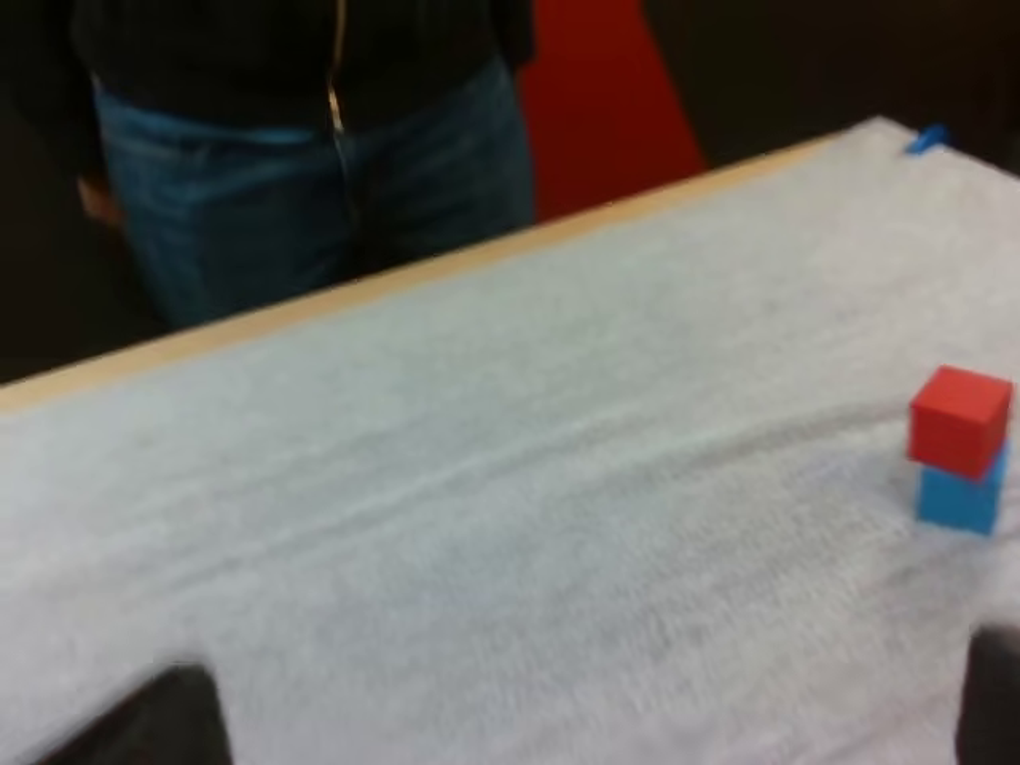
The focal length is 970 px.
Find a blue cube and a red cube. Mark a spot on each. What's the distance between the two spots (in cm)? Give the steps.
Blue cube: at (950, 501), depth ≈ 51.4 cm
Red cube: at (961, 410), depth ≈ 49.4 cm
Gap across the image ≈ 4.8 cm
Depth gap = 51.4 − 49.4 = 2.0 cm
Distance = √(gap across the image² + depth gap²) = √(4.8² + 2.0²) = 5.2 cm
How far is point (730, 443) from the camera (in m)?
0.616
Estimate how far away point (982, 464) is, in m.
0.494
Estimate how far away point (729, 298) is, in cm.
76.1
